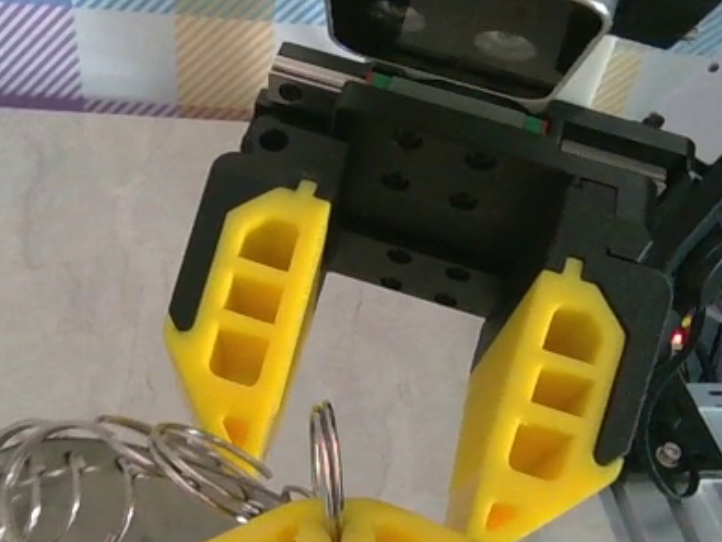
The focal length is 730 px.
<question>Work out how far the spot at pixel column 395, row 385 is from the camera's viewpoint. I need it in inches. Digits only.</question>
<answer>17.2</answer>
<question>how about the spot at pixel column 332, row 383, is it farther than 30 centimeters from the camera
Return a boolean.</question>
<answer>true</answer>
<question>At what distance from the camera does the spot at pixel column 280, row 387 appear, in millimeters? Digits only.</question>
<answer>140</answer>
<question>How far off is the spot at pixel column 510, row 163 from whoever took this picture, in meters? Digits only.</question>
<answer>0.155</answer>
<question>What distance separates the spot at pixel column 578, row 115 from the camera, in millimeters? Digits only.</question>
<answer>162</answer>
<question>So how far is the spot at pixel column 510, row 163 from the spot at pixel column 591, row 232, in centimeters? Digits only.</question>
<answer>2.2</answer>
